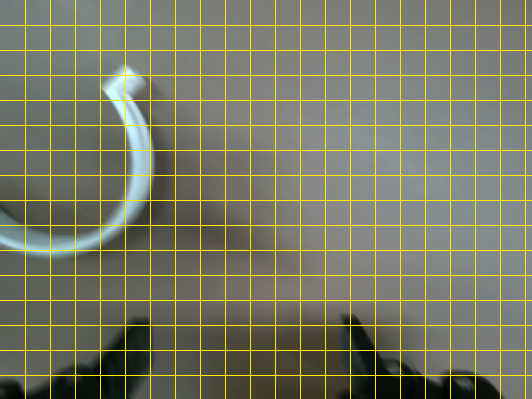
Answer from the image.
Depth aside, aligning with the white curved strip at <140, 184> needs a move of 90 millimeters to the left and 68 millimeters up.
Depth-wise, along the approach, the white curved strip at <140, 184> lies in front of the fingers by 94 millimeters.
